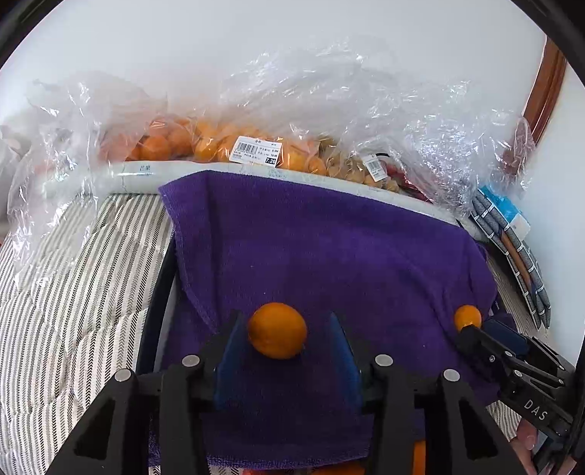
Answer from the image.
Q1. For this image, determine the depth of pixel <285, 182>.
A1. 21.0 centimetres.

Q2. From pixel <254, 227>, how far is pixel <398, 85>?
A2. 30.2 centimetres.

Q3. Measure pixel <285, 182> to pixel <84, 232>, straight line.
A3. 20.0 centimetres.

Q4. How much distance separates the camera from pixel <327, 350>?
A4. 14.2 centimetres.

